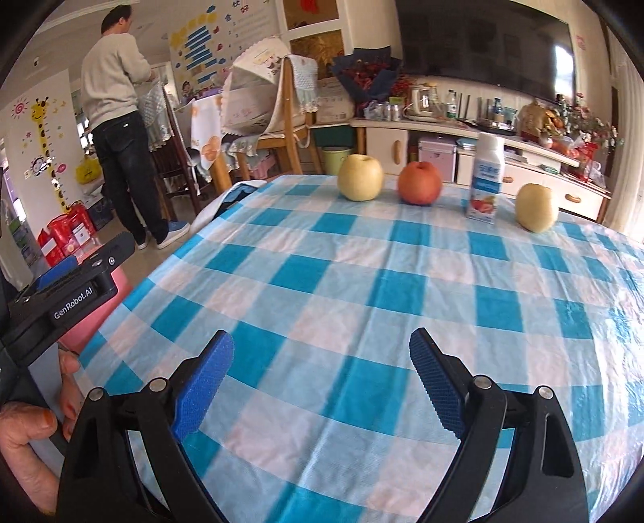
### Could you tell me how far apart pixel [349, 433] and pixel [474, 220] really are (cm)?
34.3 centimeters.

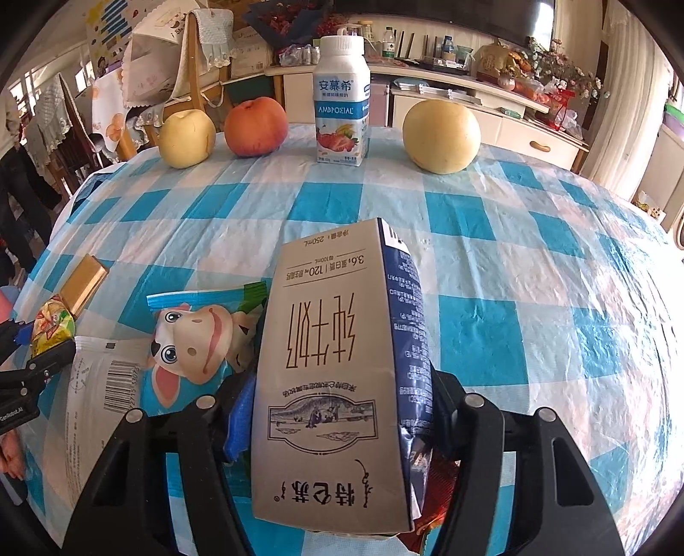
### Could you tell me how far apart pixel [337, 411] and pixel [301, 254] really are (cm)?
7.7 centimeters.

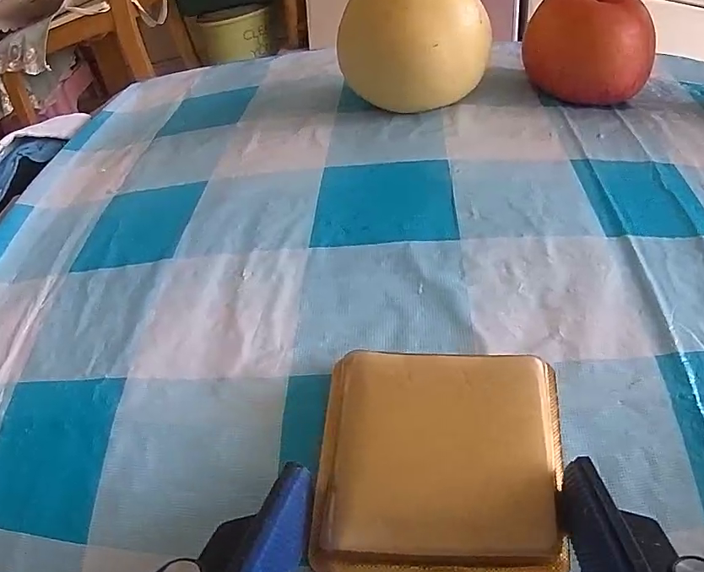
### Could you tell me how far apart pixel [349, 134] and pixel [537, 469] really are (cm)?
19.2 centimeters.

